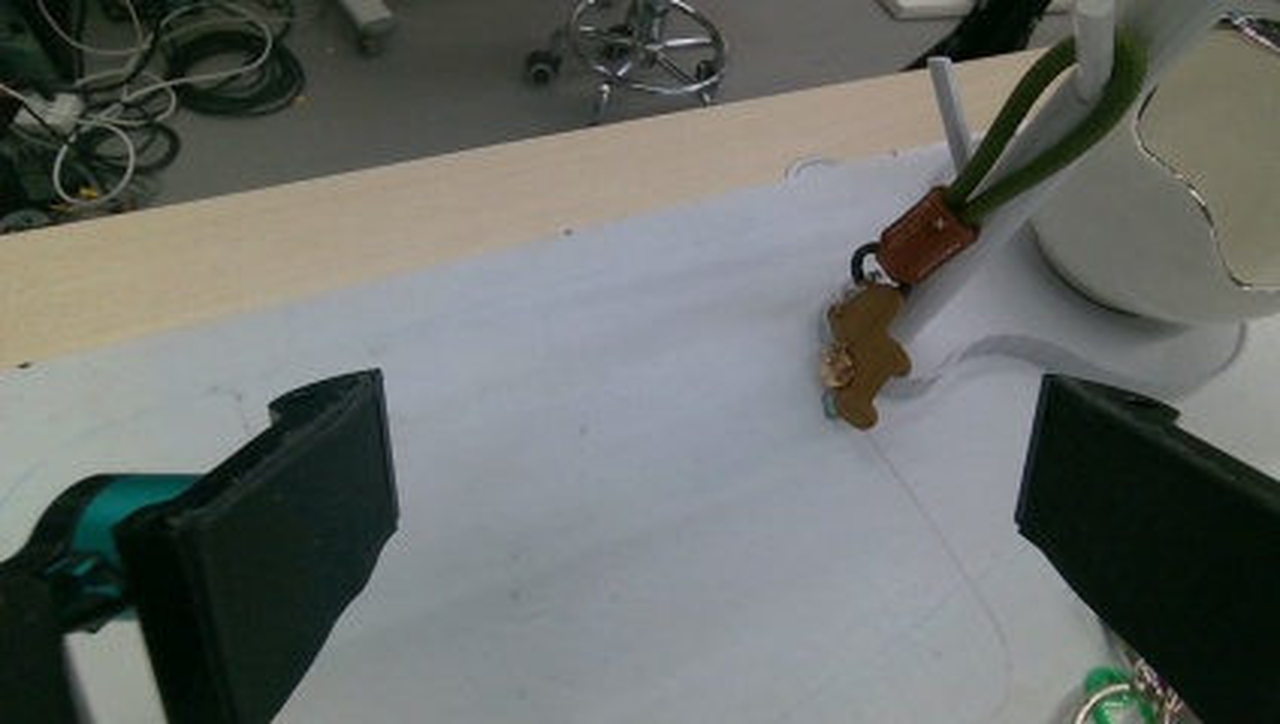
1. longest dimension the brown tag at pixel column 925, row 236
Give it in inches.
A ruler laid along the brown tag at pixel column 925, row 236 would read about 1.2 inches.
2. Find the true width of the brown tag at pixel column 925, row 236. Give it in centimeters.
The brown tag at pixel column 925, row 236 has a width of 2.0 centimeters.
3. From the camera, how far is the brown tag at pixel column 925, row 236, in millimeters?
Looking through the camera, the brown tag at pixel column 925, row 236 is about 227 millimeters away.
